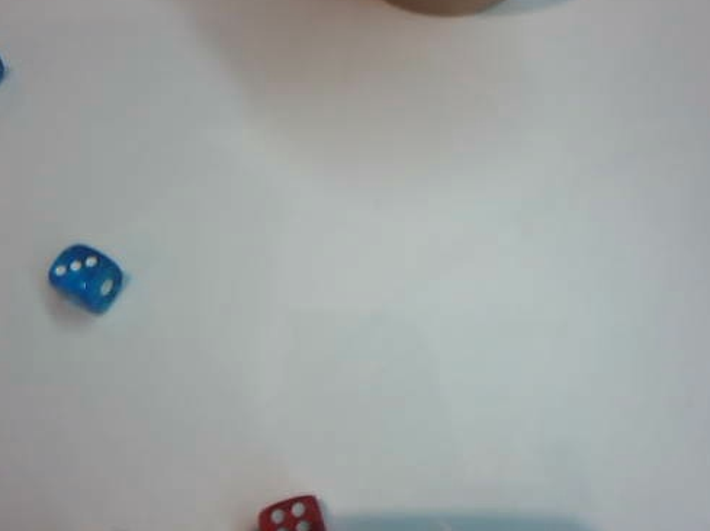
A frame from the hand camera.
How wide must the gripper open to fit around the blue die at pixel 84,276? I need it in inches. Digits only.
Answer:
0.6
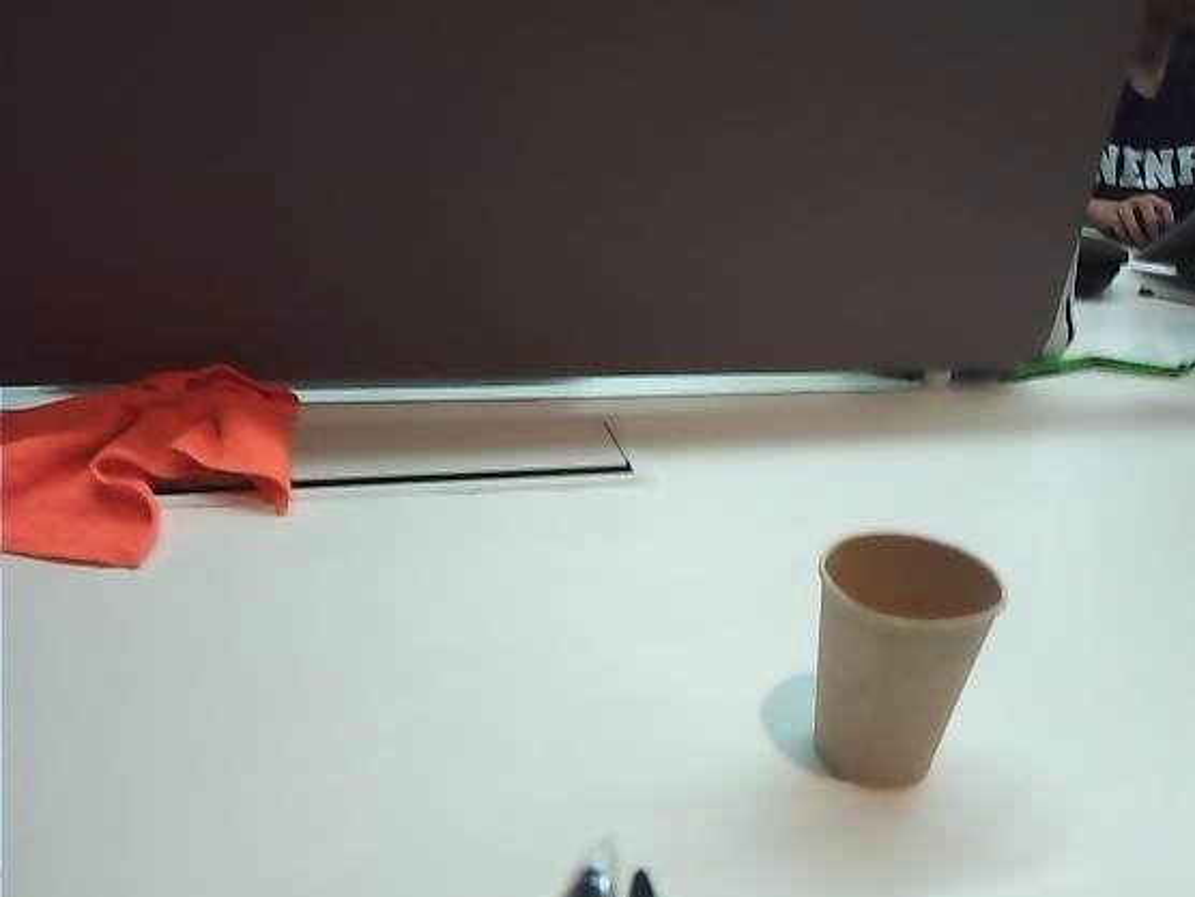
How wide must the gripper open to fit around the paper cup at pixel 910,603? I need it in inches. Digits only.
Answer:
2.3
